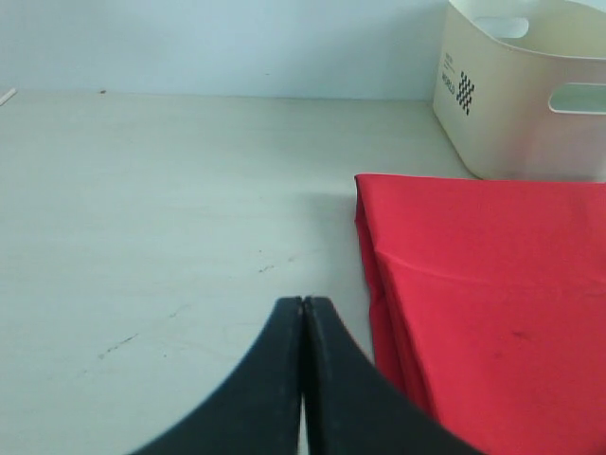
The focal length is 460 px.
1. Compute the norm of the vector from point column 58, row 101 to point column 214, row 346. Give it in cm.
45.7 centimeters.
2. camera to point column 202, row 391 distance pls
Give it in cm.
27.9 centimeters.
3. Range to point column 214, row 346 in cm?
30.5 centimeters.
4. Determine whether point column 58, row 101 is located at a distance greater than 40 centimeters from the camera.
Yes.
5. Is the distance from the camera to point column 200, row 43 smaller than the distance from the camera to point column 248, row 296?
No.
